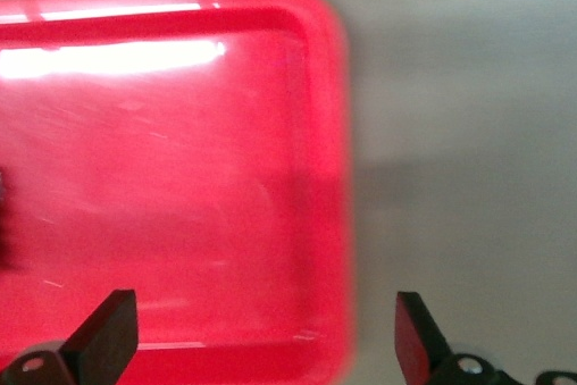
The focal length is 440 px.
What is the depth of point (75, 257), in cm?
30.2
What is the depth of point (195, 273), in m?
0.304
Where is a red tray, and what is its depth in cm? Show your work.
Pixel: (160, 126)
Opposite edges: (4, 198), (346, 188)
Apparent span = sqrt((346 - 4)**2 + (198 - 188)**2) = 342 px
Real span ~ 22.7 cm
Depth = focal length * real span / apparent span = 440 * 22.7 / 342 = 29.2 cm
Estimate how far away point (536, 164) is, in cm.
28.9
